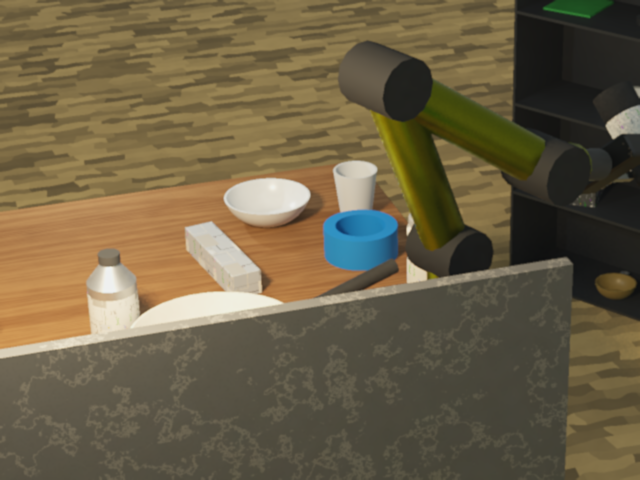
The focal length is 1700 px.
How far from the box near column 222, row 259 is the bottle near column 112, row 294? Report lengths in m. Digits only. 0.25
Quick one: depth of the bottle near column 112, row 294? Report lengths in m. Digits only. 2.29
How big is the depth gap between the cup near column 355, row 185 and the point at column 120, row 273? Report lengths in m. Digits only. 0.35
